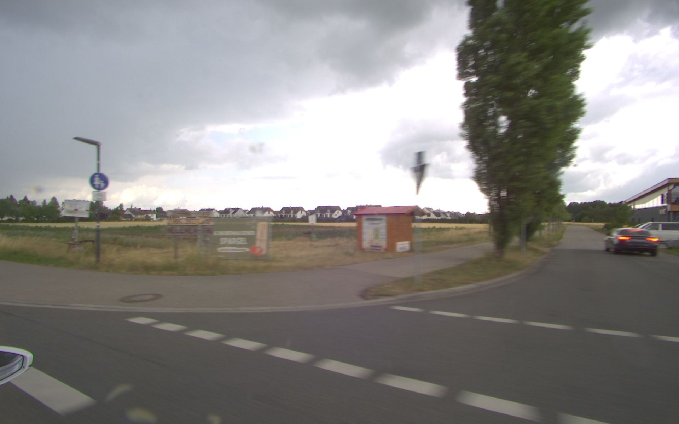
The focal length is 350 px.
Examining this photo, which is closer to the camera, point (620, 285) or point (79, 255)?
point (620, 285)

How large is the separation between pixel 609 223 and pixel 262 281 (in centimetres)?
9143

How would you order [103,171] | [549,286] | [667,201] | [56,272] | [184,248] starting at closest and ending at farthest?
[549,286] < [56,272] < [103,171] < [184,248] < [667,201]

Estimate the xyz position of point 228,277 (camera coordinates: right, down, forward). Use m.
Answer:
(-3.06, 1.56, 9.57)

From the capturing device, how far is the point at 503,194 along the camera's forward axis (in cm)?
1283

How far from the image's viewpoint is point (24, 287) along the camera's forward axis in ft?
26.8

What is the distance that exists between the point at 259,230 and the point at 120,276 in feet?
20.0

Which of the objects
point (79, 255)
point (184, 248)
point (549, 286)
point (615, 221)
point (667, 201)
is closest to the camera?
point (549, 286)

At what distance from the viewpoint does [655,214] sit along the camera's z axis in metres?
60.4

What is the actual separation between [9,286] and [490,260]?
1413 centimetres

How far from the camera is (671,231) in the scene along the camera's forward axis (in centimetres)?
3169

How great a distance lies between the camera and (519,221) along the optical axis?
12.4m

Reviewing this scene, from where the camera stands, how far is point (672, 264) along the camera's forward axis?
14.4 m

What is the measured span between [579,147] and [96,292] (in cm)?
2113

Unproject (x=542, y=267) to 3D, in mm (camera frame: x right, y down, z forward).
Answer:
(7669, 1776, 13162)

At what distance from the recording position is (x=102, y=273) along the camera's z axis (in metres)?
10.2

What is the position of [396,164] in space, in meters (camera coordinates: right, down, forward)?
(1.44, -1.32, 8.81)

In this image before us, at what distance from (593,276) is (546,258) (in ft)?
19.1

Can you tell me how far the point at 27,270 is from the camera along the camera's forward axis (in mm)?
10799

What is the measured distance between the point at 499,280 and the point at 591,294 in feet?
6.98

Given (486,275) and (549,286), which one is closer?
(549,286)

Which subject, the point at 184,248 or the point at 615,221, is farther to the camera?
the point at 615,221

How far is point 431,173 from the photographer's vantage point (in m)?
8.56
